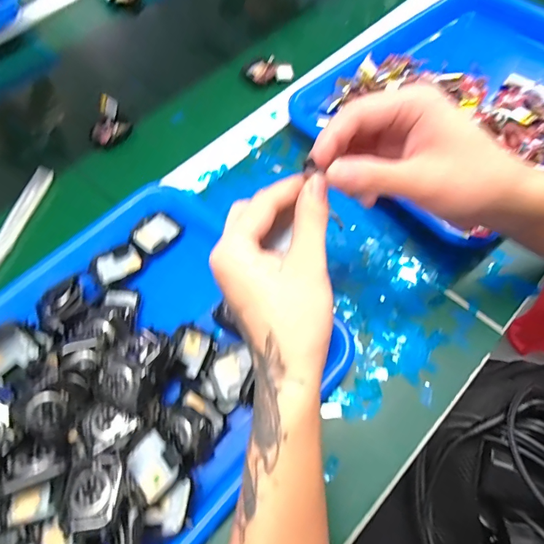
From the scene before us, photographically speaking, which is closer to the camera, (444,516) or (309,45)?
(444,516)

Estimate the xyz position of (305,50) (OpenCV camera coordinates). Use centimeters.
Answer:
(11.5, -76.2, 131.5)

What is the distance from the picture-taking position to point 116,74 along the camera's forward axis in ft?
7.119

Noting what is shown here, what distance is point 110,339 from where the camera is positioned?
30.1 centimetres

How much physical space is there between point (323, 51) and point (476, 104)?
112.1 cm

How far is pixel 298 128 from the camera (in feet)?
1.318

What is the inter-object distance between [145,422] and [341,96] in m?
0.375

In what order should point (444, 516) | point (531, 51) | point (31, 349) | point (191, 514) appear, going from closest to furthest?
1. point (191, 514)
2. point (31, 349)
3. point (444, 516)
4. point (531, 51)

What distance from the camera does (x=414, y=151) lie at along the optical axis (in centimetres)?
22.8

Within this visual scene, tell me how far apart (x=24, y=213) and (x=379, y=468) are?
405 mm

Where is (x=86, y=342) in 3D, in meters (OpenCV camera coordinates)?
(-0.143, 0.055, 0.295)

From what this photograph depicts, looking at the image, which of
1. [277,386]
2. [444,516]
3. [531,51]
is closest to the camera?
[277,386]

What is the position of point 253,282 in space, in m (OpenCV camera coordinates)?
(-0.010, 0.006, 0.212)

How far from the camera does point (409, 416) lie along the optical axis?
0.290 metres

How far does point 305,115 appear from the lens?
1.341 ft

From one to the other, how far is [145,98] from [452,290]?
2578mm

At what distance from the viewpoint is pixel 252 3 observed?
1.206m

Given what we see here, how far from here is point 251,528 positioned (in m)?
0.199

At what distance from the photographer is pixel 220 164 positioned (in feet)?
1.351

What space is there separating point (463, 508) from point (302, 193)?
322 mm

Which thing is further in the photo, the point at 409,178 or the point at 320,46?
the point at 320,46

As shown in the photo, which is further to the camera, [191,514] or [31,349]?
[31,349]

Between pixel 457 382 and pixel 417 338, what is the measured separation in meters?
0.044
